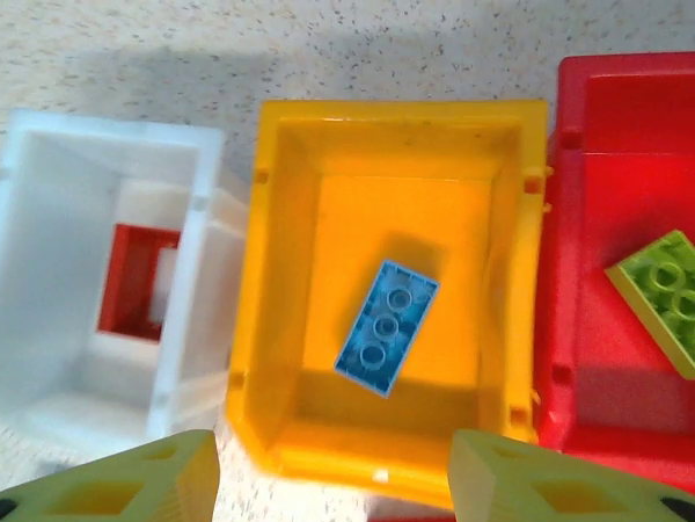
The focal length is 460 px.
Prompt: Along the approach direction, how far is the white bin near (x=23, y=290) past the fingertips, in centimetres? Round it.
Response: 15 centimetres

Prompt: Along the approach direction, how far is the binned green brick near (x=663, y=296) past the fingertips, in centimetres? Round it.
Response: 12 centimetres

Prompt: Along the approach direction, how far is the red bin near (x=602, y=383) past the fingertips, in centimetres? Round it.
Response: 12 centimetres

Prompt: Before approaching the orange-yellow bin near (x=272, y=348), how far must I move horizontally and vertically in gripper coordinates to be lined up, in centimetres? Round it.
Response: 3 centimetres to the left; 5 centimetres down

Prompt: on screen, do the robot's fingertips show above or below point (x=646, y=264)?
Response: below

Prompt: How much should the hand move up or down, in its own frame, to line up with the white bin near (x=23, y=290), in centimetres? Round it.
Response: 4 centimetres down

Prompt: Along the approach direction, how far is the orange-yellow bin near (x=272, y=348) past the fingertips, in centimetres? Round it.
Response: 11 centimetres

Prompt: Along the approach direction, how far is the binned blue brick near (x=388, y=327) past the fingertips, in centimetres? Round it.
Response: 13 centimetres

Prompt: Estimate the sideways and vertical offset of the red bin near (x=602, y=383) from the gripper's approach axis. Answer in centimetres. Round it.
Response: 14 centimetres to the right; 8 centimetres down

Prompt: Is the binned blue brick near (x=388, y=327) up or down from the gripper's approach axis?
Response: down

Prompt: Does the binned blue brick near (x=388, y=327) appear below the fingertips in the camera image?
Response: no

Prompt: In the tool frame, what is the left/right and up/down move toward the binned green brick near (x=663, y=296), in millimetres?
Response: 156 millimetres to the right; 26 millimetres down

